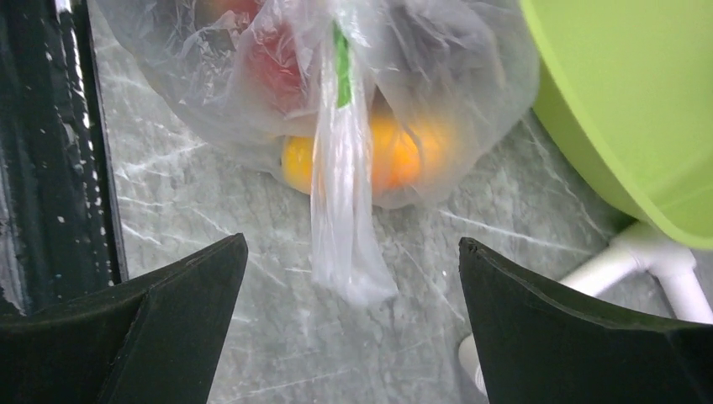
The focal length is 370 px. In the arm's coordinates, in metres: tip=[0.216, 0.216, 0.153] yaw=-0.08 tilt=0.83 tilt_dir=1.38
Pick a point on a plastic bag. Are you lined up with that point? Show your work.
Plastic bag: at (241, 59)
Spot straight below the gripper: (347, 243)
Error right in the image: about -0.047 m
Error up in the image: about 0.082 m
Image right, in the arm's axes = (cos(yaw), sin(yaw)) = (cos(-0.08), sin(-0.08)) = (0.997, -0.080)
Image up, in the arm's axes = (-sin(yaw), cos(yaw)) = (0.080, 0.997)
Move = error right * image right + error up * image up = -0.047 * (0.997, -0.080) + 0.082 * (0.080, 0.997) = (-0.040, 0.086) m
Goal = tip + move = (0.216, 0.216) + (-0.040, 0.086) = (0.176, 0.302) m
Distance to move = sqrt((-0.040)^2 + 0.086^2) = 0.095 m
Lined up (within 0.02 m)? 0.095 >= 0.02, so no
